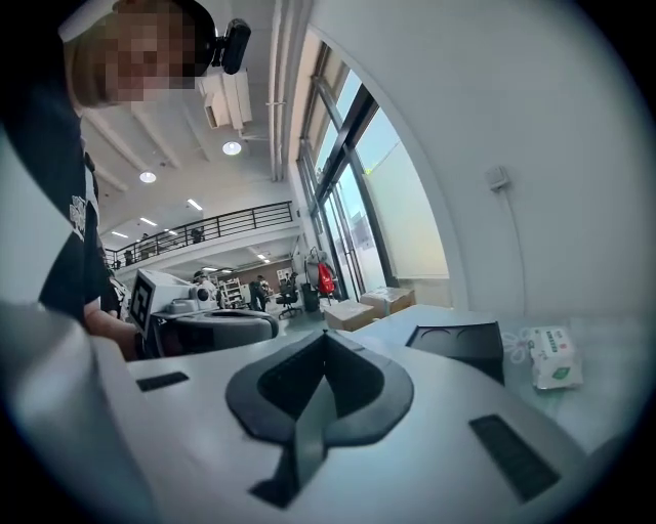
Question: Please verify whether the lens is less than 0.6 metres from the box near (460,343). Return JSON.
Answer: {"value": true}

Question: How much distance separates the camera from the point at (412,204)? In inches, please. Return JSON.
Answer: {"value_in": 47}

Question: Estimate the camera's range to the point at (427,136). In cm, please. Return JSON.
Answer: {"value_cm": 60}

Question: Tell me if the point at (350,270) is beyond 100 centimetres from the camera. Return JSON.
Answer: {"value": true}

